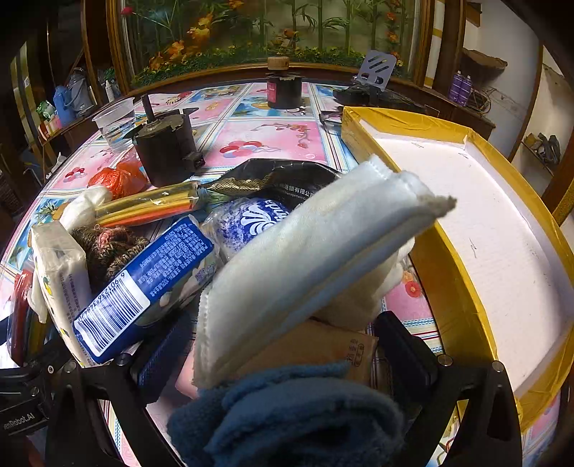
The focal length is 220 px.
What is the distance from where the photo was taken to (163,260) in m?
0.081

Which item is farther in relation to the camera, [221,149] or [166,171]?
[221,149]

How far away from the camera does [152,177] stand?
0.180 m

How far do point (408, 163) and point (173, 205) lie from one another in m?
0.247

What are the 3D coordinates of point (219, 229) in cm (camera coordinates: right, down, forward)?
(-3.7, -1.1, 12.4)

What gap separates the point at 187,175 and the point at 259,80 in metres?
0.485

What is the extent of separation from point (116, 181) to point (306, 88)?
453 mm

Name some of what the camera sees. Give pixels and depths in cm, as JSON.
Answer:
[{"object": "blue fleece cloth", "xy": [287, 416], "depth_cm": 4.9}, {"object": "yellow-taped box", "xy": [452, 287], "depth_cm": 8.8}, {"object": "tan packet", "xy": [323, 352], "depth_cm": 8.4}, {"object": "black motor-like block", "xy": [165, 150], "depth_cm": 15.9}, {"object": "tabletop", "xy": [273, 143], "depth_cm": 23.2}, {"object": "blue-white printed pack", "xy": [248, 222], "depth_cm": 12.2}]

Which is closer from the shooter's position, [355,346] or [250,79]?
[355,346]

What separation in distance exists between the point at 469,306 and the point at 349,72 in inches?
50.67

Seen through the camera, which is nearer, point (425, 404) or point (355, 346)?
point (425, 404)

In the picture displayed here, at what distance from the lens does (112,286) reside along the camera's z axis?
0.221 feet

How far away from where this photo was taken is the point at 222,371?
63 millimetres

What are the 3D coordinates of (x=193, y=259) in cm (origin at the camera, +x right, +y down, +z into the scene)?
(-3.8, 0.5, 8.7)

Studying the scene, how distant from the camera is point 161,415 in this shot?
0.079 m

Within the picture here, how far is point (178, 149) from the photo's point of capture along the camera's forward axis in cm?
16.6

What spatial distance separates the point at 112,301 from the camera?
2.58 inches

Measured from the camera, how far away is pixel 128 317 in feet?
0.220
